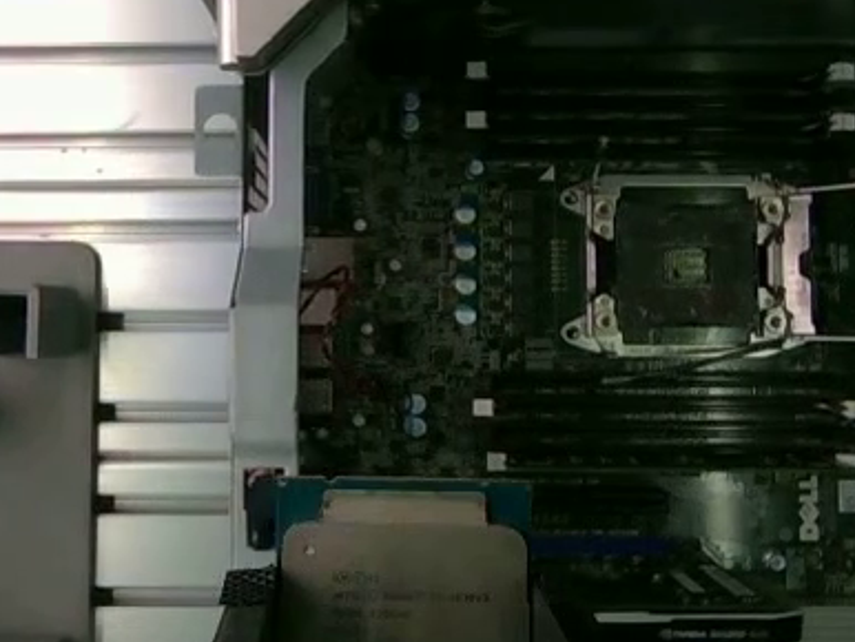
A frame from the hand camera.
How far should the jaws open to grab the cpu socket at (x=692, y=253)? around 8.6 cm
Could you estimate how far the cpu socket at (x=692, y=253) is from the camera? around 36.2 cm
